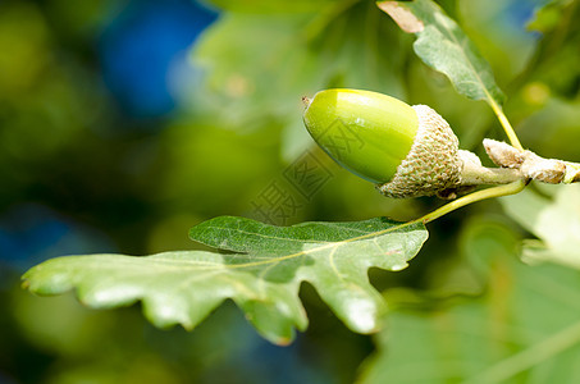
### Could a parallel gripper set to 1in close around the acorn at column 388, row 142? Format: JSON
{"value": true}

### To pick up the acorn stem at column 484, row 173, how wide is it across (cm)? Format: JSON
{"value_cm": 0.3}

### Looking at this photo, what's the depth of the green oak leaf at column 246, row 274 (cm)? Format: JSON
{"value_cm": 13.2}

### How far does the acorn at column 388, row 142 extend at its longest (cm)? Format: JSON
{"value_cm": 3.1}

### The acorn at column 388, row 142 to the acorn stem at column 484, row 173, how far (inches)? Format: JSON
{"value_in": 0.7}

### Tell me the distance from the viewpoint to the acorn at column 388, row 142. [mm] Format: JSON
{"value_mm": 146}

